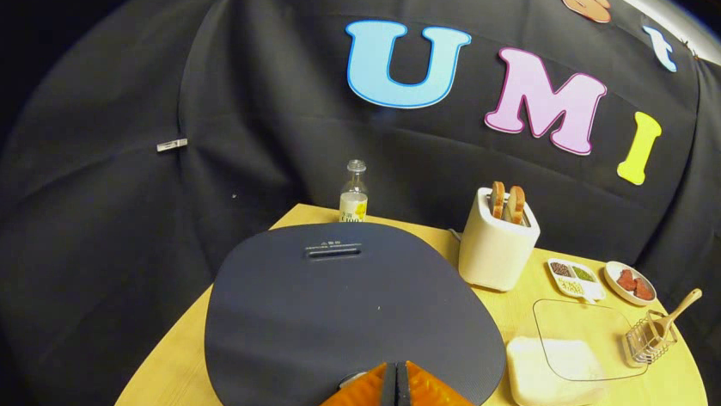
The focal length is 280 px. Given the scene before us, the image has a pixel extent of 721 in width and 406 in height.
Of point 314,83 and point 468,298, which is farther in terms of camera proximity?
point 314,83

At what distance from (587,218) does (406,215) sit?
2.000 ft

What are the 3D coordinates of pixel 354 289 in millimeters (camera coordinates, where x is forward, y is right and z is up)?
(202, -6, -75)

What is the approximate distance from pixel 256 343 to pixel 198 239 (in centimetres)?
78.7

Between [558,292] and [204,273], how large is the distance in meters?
1.060

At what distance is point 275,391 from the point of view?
120mm

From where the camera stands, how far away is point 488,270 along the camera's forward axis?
1.548 feet

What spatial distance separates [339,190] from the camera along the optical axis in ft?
2.568

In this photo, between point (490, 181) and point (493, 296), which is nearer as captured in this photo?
point (493, 296)

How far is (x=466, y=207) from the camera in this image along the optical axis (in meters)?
0.753

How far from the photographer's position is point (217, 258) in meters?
0.820

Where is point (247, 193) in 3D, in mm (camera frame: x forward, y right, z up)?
(797, -348, 43)

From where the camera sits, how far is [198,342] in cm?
30.6

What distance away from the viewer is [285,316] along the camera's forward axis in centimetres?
17.4

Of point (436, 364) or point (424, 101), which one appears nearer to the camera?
point (436, 364)

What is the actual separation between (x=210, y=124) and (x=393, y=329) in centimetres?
82.8

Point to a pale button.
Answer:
[350,378]

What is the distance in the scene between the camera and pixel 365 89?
2.245ft
